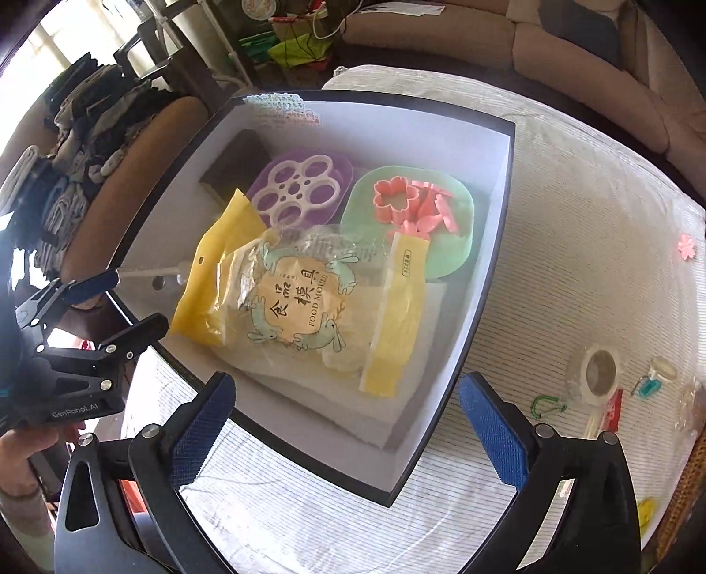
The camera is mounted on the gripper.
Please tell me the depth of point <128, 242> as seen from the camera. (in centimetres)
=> ~22.6 centimetres
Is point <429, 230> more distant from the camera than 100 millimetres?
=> yes
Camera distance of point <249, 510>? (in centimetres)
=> ~20.7 centimetres
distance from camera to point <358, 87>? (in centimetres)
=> ~38.4 centimetres
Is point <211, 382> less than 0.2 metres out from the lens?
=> yes
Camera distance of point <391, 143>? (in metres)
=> ~0.254 metres
